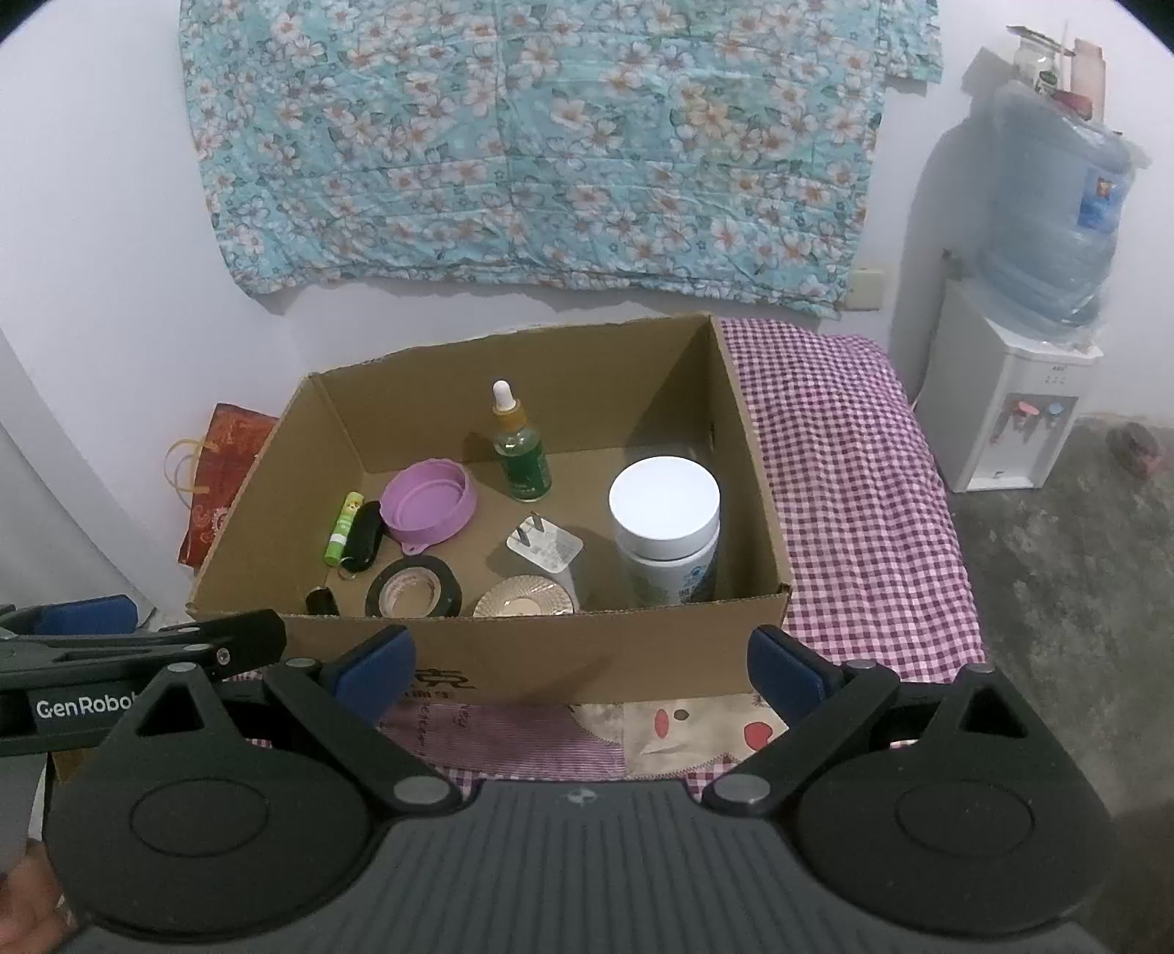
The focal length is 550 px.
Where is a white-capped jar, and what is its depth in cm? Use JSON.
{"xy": [666, 533], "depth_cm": 23.2}
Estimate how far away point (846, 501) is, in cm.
35.9
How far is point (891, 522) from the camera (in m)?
0.339
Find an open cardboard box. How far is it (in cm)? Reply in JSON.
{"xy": [514, 661], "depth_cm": 24.7}
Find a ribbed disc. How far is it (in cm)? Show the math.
Pixel: (522, 599)
Opposite edges: (480, 598), (568, 593)
Span in the image = sqrt((568 - 480)^2 + (598 - 593)^2) = 88 px
Real span ≈ 5.0 cm
Depth = focal length * real span / span in the image = 550 * 5.0 / 88 = 31.2 cm
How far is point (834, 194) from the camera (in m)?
0.749
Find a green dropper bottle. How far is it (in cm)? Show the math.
Pixel: (519, 462)
Opposite edges: (494, 449), (538, 431)
Span in the image = sqrt((538 - 494)^2 + (449 - 431)^2) = 48 px
Real span ≈ 3.2 cm
Depth = focal length * real span / span in the image = 550 * 3.2 / 48 = 36.7 cm
